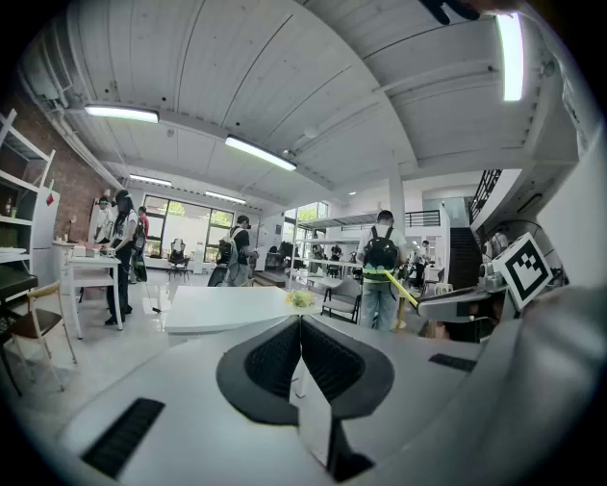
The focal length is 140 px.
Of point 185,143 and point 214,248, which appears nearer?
point 185,143

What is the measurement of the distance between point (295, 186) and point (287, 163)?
1.64 m

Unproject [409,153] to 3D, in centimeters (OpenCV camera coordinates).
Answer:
(160.4, -136.7, 173.4)

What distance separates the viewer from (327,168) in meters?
2.82

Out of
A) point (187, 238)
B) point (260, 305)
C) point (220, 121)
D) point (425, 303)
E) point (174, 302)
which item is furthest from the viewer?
point (187, 238)

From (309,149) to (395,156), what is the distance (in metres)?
1.52

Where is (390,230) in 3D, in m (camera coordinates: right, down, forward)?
(0.973, -0.145, 1.497)

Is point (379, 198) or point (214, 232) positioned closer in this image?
point (214, 232)

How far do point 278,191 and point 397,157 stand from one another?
126.62 inches

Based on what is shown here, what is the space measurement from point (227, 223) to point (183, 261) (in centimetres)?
254.2

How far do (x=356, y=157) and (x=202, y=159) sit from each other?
3155 mm

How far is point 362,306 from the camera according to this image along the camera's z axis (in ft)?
5.13

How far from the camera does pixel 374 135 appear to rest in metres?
1.76

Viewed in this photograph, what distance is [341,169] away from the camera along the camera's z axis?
2.80m

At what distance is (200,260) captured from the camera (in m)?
4.40

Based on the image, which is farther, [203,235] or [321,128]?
[203,235]

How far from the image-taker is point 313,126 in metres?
1.52

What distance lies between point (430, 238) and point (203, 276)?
974.5 cm

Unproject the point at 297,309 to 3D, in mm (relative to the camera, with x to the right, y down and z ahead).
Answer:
(-33, 395, 812)

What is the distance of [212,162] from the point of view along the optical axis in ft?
8.73

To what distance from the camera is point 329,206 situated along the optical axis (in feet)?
24.42

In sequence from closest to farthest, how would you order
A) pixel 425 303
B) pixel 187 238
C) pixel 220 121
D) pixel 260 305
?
pixel 425 303
pixel 260 305
pixel 220 121
pixel 187 238

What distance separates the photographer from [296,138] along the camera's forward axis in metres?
2.04
